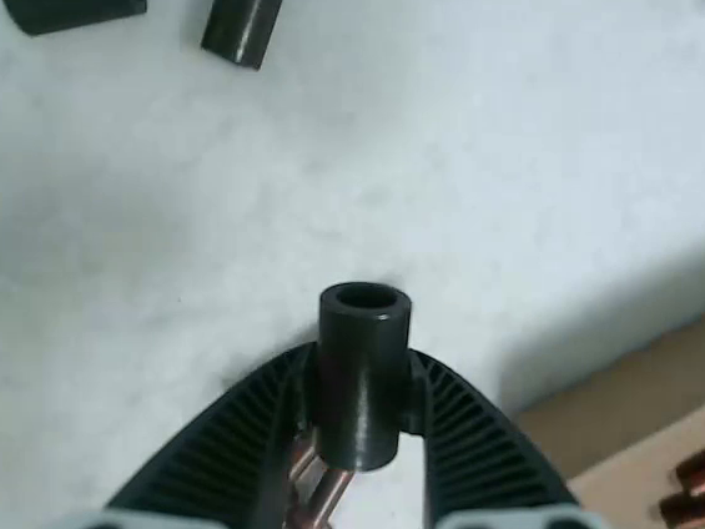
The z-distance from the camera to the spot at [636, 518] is 23 cm.
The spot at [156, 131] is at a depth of 17 cm.
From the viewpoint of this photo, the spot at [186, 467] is 9 cm away.
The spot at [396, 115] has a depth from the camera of 18 cm.
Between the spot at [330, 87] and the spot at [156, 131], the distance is 5 cm.
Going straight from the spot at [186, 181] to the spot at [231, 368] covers 7 cm.
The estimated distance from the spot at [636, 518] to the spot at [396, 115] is 19 cm.
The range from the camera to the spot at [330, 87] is 18 cm.
